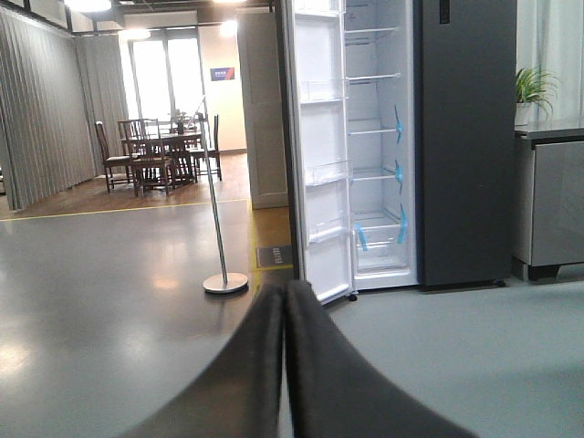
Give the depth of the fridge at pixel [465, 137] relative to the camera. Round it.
Approx. 7 feet.
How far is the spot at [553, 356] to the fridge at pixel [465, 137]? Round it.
Approx. 4 feet.
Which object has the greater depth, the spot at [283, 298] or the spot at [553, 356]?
The spot at [553, 356].
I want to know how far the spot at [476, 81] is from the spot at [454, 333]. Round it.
Approx. 4 feet.
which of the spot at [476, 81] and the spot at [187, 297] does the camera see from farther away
The spot at [187, 297].
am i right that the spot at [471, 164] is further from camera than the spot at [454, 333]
Yes.
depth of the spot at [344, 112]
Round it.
Approx. 7 feet.
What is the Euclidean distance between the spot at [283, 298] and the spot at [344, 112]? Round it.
Approx. 7 feet.
